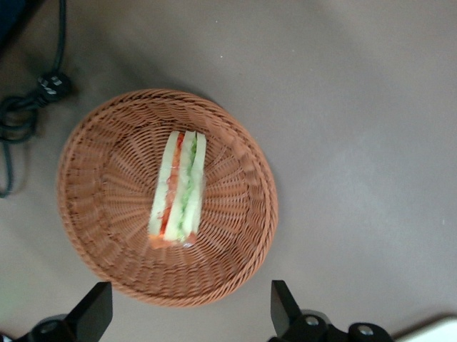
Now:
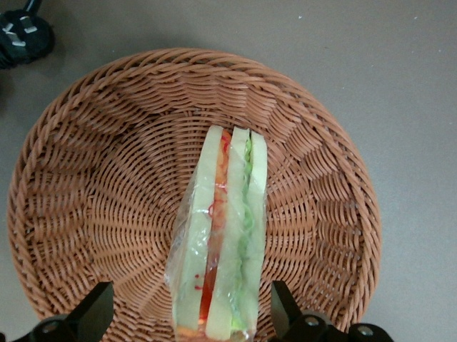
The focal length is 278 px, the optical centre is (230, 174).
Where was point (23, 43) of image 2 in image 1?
[54, 92]
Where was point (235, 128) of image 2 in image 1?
[187, 131]
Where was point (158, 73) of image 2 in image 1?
[135, 105]
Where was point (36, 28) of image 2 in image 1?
[61, 82]
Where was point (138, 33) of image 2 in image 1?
[123, 76]
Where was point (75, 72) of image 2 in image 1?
[86, 104]
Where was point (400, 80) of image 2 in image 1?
[290, 90]
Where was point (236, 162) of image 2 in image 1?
[185, 153]
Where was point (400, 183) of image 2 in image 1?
[300, 156]
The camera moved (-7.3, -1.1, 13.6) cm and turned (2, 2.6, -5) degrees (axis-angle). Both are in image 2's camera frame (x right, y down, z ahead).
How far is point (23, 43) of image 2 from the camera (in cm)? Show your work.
Same point in image 1: (54, 92)
Lens distortion: small
Without the rotation = (54, 92) rotated by (-2, -2.6, 5) degrees = (46, 84)
Shift in y = 84 - 43 = 41 px
Pixels from centre = 84 - 174 = -90 px
Depth = (focal length · move down - pixels from centre · move ahead) / shift = (278 · (-1.1) - (-90) · 13.6) / 41 = (-305.8 - (-1224)) / 41 = 918.2 / 41 = 22.4 cm
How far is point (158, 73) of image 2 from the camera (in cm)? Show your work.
Same point in image 1: (135, 105)
Lens distortion: small
Without the rotation = (135, 105) rotated by (-2, -2.6, 5) degrees = (128, 106)
Shift in y = 106 - 73 = 33 px
Pixels from centre = 106 - 174 = -68 px
Depth = (focal length · move down - pixels from centre · move ahead) / shift = (278 · (-1.1) - (-68) · 13.6) / 33 = (-305.8 - (-924.8)) / 33 = 619 / 33 = 18.8 cm
